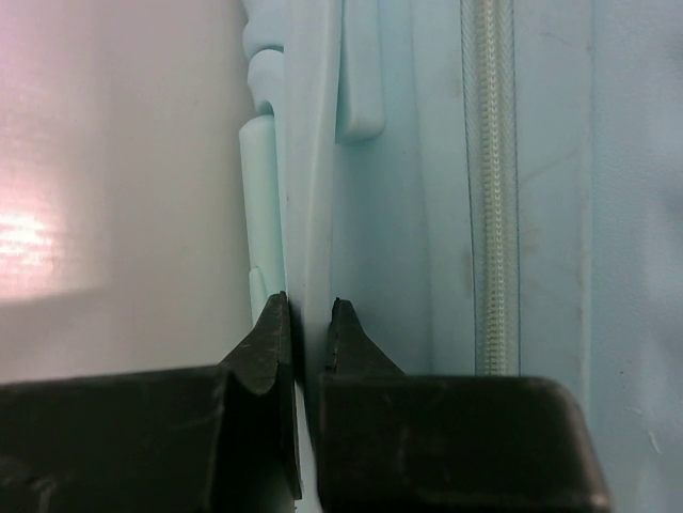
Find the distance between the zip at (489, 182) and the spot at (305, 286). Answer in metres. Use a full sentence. The zip at (489, 182) and the spot at (305, 286) sit about 0.074 metres from each other.
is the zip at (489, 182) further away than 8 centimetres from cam yes
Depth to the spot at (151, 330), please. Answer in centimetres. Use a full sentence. The estimated depth of the spot at (151, 330) from the camera is 16.0 centimetres.
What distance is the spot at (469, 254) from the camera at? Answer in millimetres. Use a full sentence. The spot at (469, 254) lies at roughly 150 millimetres from the camera.
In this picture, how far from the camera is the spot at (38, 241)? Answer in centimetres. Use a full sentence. From the viewpoint of this photo, the spot at (38, 241) is 13.0 centimetres away.
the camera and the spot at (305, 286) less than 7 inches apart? yes
